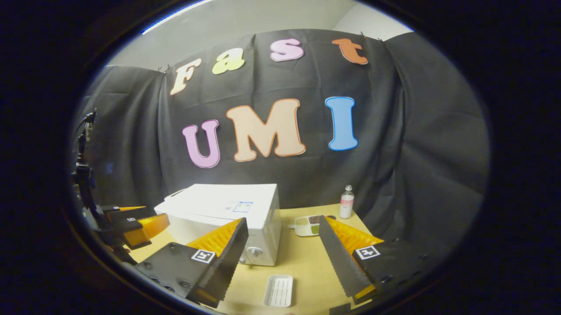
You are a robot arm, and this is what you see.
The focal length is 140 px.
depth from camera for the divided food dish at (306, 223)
58.5 cm
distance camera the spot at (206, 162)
75.9 cm
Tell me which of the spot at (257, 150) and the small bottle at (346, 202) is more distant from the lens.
the spot at (257, 150)
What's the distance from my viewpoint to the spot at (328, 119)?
62.3 cm
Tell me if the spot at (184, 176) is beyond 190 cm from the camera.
no
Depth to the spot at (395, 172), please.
63.8 cm
